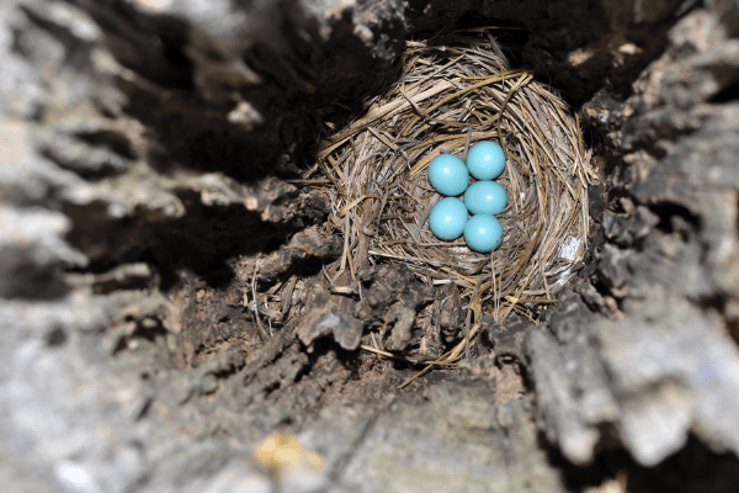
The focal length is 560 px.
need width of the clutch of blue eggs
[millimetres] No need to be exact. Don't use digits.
Thirty-six millimetres.
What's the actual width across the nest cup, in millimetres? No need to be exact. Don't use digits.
One hundred eighteen millimetres.
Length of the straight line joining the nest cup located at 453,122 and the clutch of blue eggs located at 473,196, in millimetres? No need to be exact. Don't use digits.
Thirty-six millimetres.
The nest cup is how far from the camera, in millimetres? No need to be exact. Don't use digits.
Two hundred fifty-nine millimetres.
